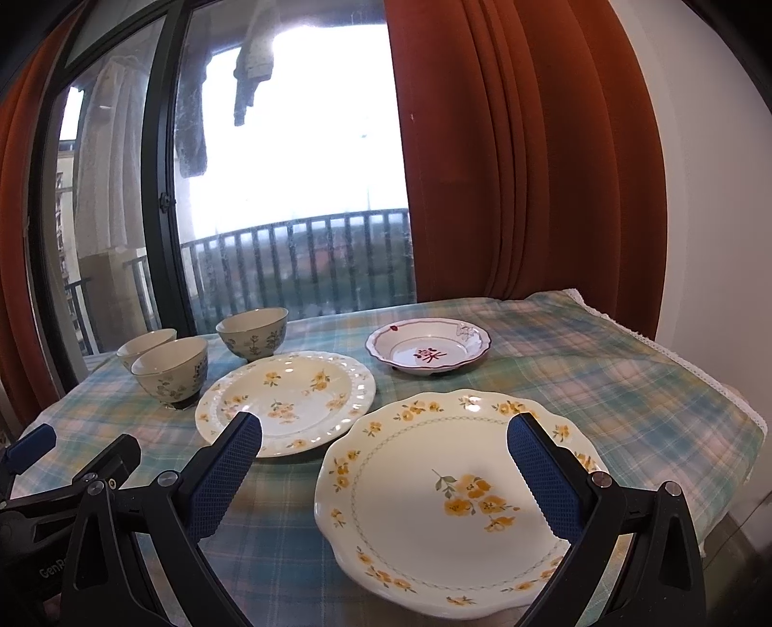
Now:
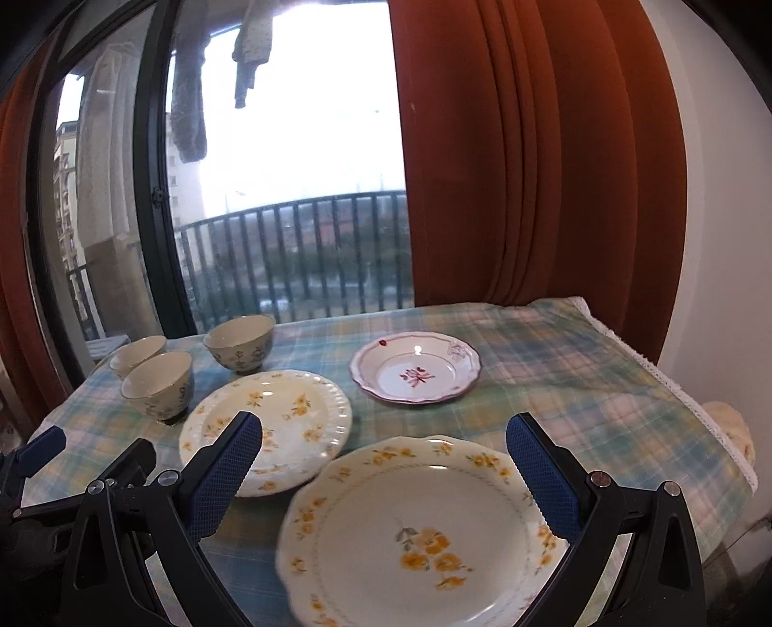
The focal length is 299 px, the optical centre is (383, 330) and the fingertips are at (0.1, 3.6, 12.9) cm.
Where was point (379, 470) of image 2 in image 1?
[409, 424]
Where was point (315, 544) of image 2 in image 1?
[352, 497]
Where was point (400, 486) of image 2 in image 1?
[431, 438]
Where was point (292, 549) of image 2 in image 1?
[330, 500]
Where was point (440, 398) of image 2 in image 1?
[456, 364]
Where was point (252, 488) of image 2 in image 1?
[280, 447]
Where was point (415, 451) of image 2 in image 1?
[443, 405]
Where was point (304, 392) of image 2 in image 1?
[323, 368]
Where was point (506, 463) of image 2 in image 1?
[531, 407]
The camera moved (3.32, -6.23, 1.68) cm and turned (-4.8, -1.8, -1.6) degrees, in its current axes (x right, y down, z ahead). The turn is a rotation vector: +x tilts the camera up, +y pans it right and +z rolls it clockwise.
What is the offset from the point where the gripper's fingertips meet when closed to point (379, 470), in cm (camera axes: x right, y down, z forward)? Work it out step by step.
Match in image 1: (409, 424)
Lens distortion: too large to triangulate
Depth by eye ≈ 24.8 cm
Right of the camera ≈ -0.3 cm
Down from the camera ≈ 12.6 cm
Offset = (right, down, depth) - fingertips = (-0.3, 12.6, 24.8) - (0.1, 3.6, 12.9) = (-0.4, 9.0, 11.9) cm
Between the fingers? no
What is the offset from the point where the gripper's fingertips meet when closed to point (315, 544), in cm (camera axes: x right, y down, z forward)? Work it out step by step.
Match in image 1: (352, 497)
Lens distortion: too large to triangulate
Depth by eye ≈ 18.3 cm
Right of the camera ≈ -5.2 cm
Down from the camera ≈ 16.5 cm
Offset = (right, down, depth) - fingertips = (-5.2, 16.5, 18.3) - (0.1, 3.6, 12.9) = (-5.3, 12.9, 5.4) cm
Between the fingers? no
